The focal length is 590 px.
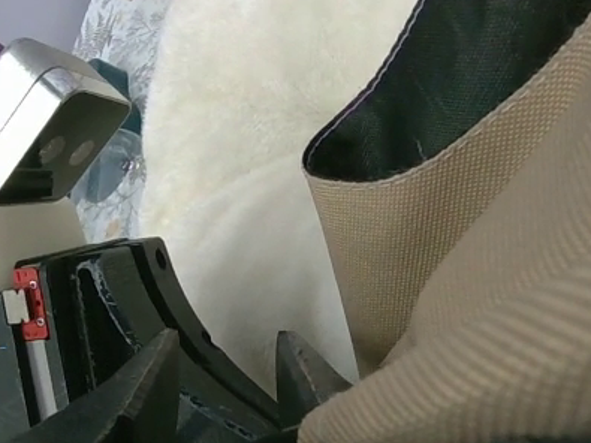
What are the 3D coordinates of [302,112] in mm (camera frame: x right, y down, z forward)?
(3, -56, 311)

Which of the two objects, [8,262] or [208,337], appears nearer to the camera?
[8,262]

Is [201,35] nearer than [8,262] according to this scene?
No

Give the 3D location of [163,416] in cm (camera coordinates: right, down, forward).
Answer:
(-2.3, 3.4, 9.9)

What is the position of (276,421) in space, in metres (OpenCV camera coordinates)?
(-0.006, 0.062, 0.177)

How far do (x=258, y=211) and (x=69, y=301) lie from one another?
0.132 m

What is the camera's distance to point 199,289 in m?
0.267

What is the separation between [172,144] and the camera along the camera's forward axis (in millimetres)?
338

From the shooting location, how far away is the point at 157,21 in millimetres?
642

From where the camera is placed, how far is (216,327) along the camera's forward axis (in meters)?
0.246

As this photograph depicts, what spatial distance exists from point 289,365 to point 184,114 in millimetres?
249

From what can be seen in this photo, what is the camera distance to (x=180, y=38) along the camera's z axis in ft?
1.112

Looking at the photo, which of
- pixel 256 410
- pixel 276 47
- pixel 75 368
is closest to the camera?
pixel 75 368

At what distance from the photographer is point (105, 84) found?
182mm

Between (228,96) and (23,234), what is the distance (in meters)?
0.178

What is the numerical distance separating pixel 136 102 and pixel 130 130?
0.151 ft

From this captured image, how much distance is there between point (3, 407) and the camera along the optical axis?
0.151m

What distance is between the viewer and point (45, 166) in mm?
171

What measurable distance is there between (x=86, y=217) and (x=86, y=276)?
490 mm

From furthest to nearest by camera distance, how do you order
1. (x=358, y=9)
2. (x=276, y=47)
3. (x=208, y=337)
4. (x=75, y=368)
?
1. (x=276, y=47)
2. (x=358, y=9)
3. (x=208, y=337)
4. (x=75, y=368)

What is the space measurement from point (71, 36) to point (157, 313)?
783 mm

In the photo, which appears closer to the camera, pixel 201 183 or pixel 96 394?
pixel 96 394

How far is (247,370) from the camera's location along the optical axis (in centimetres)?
23.2
